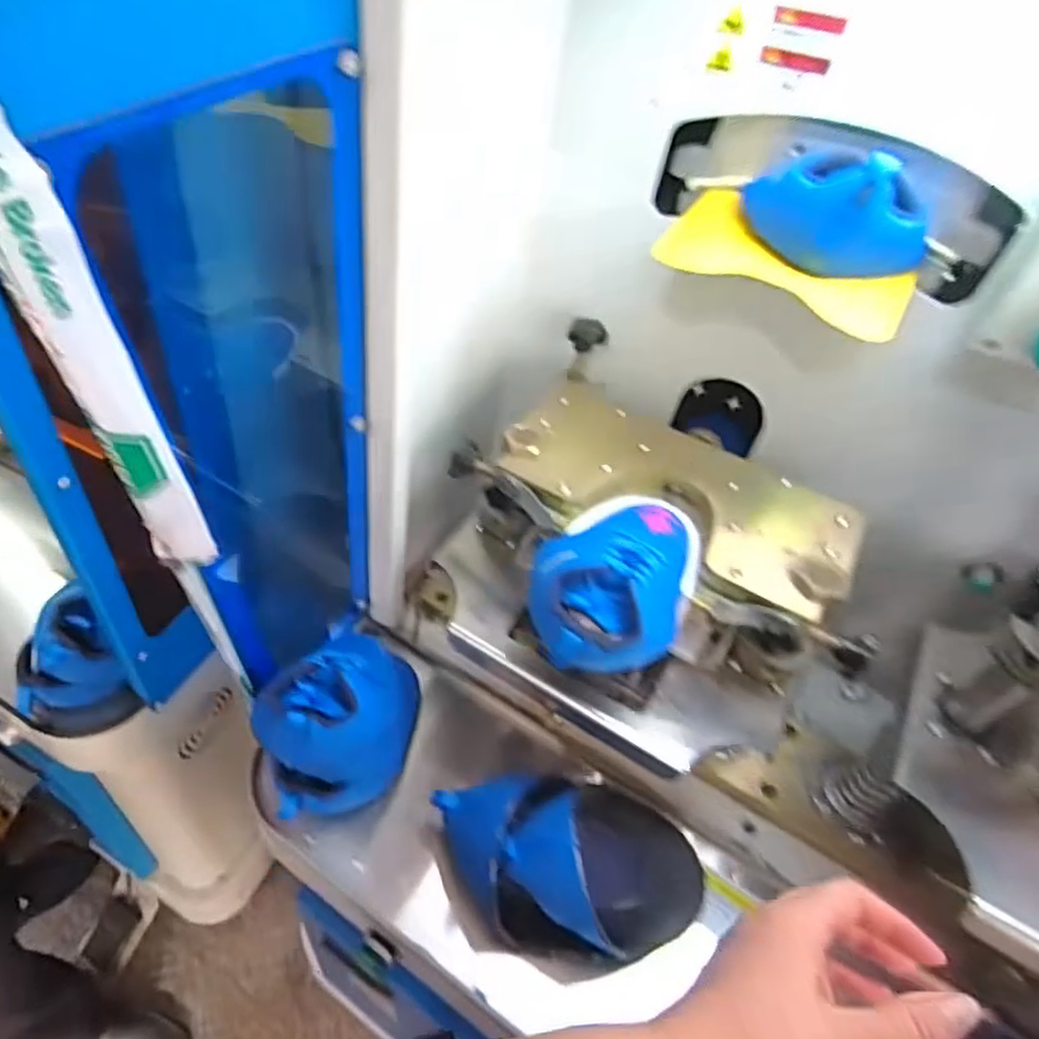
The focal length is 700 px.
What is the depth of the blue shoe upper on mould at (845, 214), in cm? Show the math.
Edges: (741, 214), (926, 214)
Actual span ≈ 11.8 cm
Span in pixels = 926 - 741 = 185 px
Distance from the camera = focal length · actual span / span in pixels = 700 · 11.8 / 185 = 44.6 cm
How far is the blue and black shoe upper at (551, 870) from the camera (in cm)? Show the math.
Edges: (445, 850), (705, 888)
Actual span ≈ 21.1 cm
Span in pixels = √((705 - 445)² + (888 - 850)²) = 263 px
Distance from the camera = focal length · actual span / span in pixels = 700 · 21.1 / 263 = 56.2 cm
